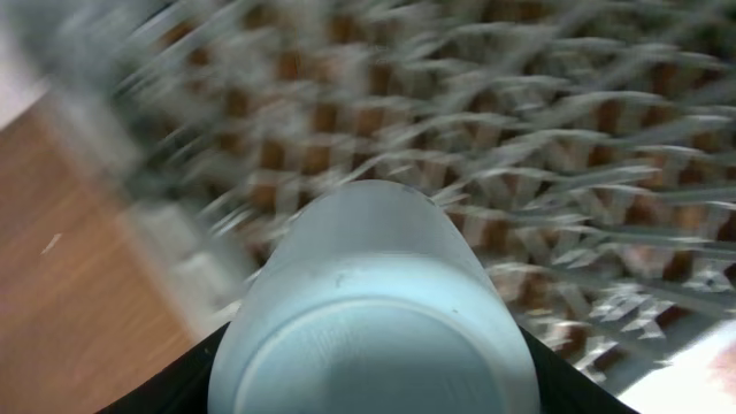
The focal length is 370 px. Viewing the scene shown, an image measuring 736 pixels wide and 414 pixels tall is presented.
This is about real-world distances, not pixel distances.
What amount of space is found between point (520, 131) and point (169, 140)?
0.946ft

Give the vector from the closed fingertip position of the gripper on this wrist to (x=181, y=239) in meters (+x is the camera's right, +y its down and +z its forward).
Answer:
(-0.135, -0.010, 0.179)

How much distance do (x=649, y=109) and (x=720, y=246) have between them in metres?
0.121

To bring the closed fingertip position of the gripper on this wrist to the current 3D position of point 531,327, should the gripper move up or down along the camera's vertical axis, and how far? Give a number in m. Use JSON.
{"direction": "down", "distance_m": 0.063}

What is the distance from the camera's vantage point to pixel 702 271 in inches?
11.75

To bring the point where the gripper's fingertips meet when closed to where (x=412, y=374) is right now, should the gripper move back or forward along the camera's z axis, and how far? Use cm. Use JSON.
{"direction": "back", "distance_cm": 3.0}

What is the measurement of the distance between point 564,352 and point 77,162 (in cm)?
44.4

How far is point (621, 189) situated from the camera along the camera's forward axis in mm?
295

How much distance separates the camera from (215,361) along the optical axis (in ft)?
0.230

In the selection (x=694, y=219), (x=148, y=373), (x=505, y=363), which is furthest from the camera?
(x=148, y=373)

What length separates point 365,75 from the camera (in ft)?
1.003

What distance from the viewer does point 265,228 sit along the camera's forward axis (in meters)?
0.304

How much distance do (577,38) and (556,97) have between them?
0.051 meters

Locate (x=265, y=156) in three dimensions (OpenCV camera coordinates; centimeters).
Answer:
(-8.2, -4.0, 30.7)

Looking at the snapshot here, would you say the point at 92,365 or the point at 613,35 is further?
the point at 92,365

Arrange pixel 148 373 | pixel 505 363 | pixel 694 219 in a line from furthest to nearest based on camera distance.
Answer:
pixel 148 373, pixel 694 219, pixel 505 363

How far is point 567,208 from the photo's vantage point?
29.8 cm

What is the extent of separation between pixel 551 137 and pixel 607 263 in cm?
11.1

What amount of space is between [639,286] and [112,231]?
17.52 inches

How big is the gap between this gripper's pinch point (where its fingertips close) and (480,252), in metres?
0.226

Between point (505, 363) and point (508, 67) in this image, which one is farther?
point (508, 67)

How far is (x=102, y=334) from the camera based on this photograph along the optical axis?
32.1 cm

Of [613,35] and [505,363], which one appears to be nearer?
[505,363]

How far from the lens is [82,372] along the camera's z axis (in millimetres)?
320

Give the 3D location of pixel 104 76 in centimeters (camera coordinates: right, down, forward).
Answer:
(-21.0, -10.4, 29.8)

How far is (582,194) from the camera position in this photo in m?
0.296

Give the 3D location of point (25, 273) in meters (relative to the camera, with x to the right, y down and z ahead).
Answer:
(-0.297, 0.059, 0.324)
